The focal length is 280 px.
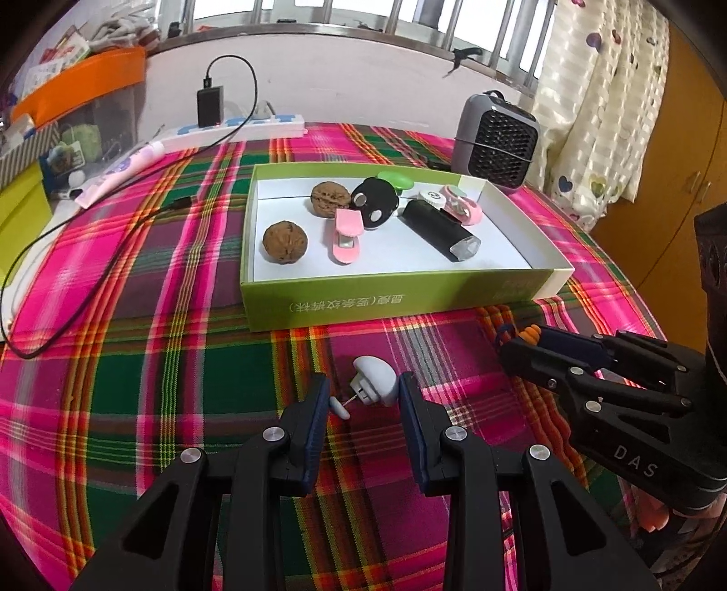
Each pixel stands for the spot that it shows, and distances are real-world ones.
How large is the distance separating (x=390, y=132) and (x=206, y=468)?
57.2cm

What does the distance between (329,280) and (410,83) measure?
60.1 centimetres

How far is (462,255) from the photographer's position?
0.198 metres

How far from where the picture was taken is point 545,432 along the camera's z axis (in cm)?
12.5

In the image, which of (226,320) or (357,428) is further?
(226,320)

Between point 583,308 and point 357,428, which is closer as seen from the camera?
point 357,428

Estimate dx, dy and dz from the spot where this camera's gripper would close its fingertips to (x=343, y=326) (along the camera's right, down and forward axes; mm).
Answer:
(-10, -25, 22)

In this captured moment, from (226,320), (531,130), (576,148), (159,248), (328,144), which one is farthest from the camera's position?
(576,148)

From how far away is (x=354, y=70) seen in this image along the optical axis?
0.420 meters

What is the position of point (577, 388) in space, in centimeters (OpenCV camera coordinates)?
(9.1, 3.4, 8.9)

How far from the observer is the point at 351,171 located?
8.87 inches

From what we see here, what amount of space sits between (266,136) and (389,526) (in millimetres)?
459

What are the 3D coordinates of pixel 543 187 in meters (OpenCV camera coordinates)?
(0.542, -0.365, 0.654)

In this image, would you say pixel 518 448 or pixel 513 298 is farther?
pixel 513 298

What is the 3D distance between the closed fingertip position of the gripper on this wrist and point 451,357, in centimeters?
5.5

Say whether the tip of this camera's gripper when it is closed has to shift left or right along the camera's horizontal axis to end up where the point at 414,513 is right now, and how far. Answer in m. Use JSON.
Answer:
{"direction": "right", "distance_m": 0.022}

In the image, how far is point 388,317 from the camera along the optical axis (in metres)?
0.158

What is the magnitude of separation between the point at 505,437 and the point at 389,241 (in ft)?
0.515

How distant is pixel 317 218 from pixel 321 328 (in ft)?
0.350

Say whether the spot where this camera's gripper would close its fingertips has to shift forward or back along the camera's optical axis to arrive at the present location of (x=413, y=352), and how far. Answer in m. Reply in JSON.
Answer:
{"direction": "forward", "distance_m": 0.019}

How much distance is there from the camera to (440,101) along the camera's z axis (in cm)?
50.4

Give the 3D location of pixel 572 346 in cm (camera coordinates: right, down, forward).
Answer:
(12.1, 2.2, 12.8)

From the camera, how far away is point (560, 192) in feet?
2.018

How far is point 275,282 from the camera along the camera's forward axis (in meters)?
0.116

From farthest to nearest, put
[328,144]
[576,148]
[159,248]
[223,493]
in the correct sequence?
1. [576,148]
2. [328,144]
3. [159,248]
4. [223,493]

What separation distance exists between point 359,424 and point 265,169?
20.4cm

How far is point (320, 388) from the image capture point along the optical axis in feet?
0.346
